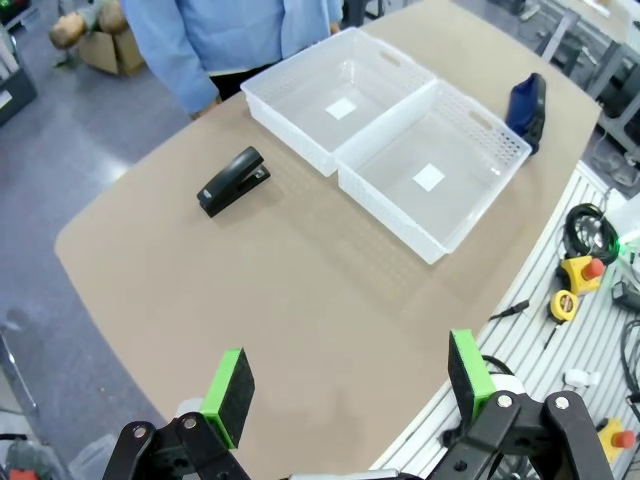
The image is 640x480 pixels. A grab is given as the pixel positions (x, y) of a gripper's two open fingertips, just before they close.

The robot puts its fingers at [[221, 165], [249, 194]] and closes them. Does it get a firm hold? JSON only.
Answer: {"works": true}

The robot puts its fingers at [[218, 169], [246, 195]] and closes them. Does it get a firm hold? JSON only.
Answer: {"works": true}

